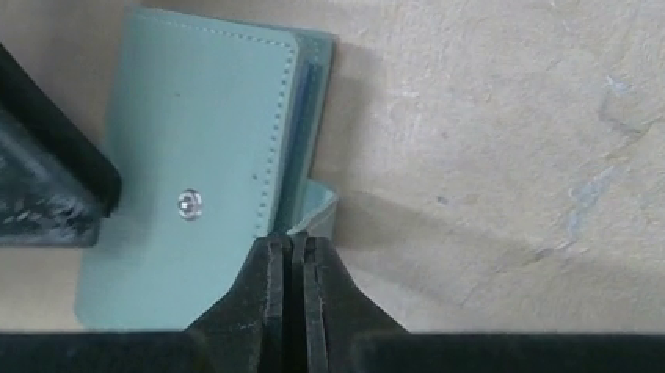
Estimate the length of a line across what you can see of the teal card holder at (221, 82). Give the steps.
True size ≈ 6.9 cm
Edges: (118, 168), (337, 198)
Size in pixels = √((337 - 118)² + (198 - 168)²) = 221 px
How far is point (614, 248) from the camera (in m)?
0.165
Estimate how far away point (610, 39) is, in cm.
16.8
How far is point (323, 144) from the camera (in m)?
0.201
